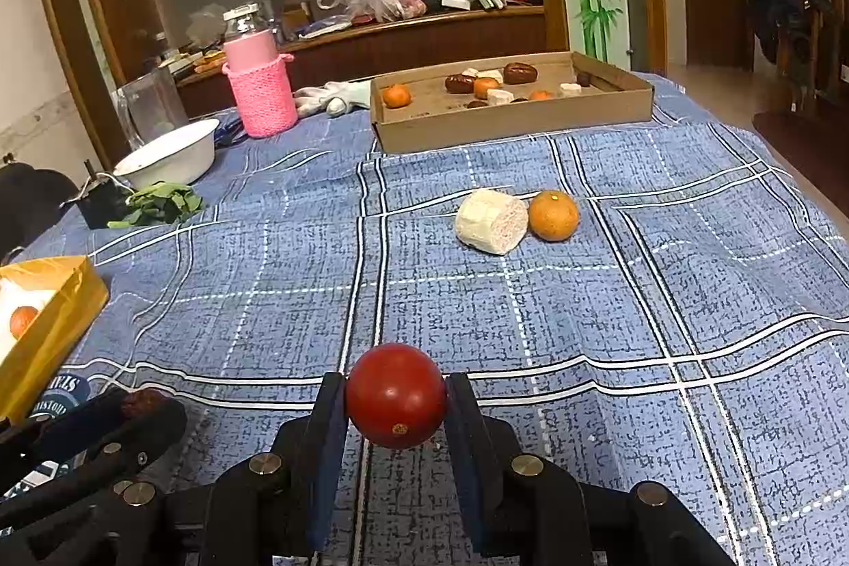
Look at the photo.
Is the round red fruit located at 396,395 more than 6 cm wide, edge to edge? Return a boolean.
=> false
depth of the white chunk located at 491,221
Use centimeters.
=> 22.9 cm
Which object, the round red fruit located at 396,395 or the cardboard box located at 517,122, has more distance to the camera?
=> the cardboard box
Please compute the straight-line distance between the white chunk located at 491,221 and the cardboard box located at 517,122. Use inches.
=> 7.4 in
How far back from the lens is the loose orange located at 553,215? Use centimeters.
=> 22.8 cm
